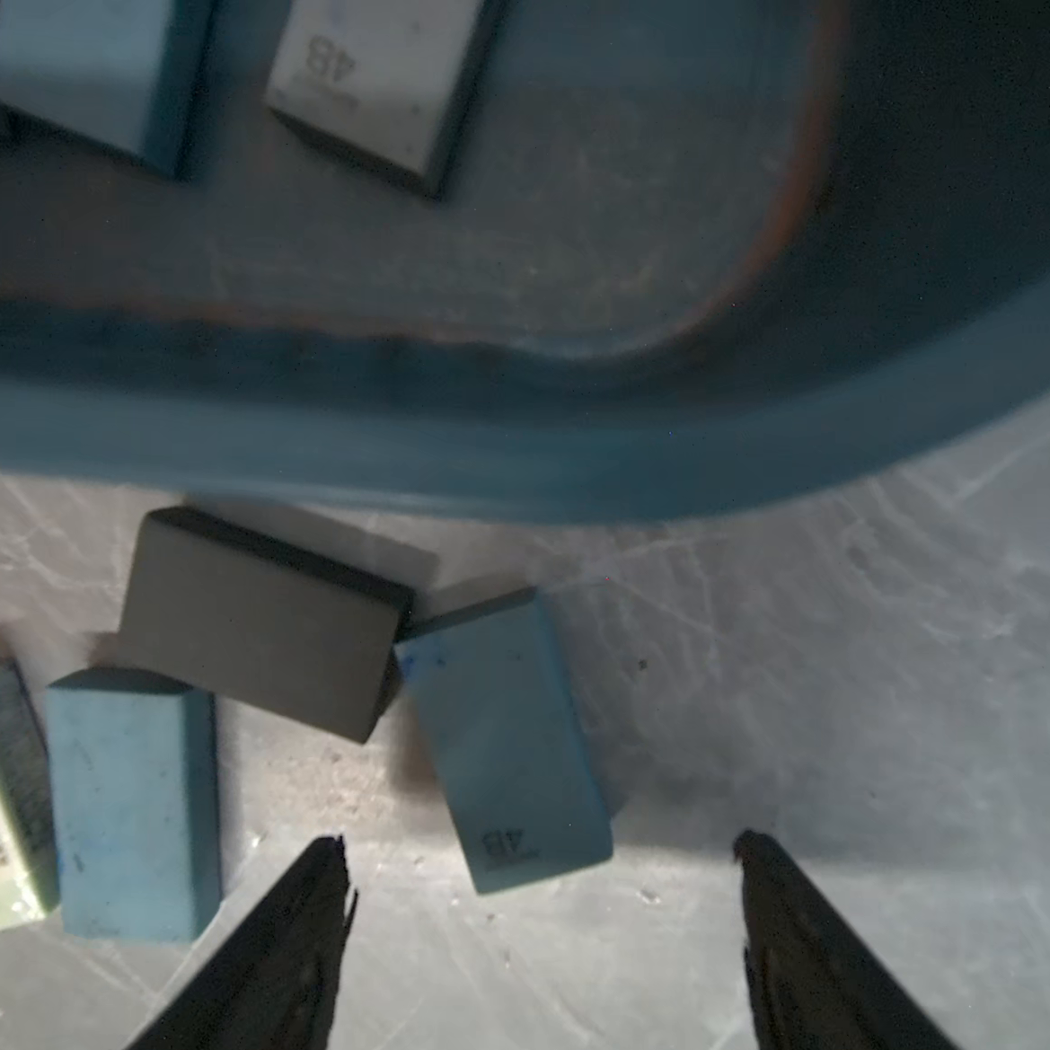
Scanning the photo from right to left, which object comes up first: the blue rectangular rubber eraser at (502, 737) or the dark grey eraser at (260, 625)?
the blue rectangular rubber eraser
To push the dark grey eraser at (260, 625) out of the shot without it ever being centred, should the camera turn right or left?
right
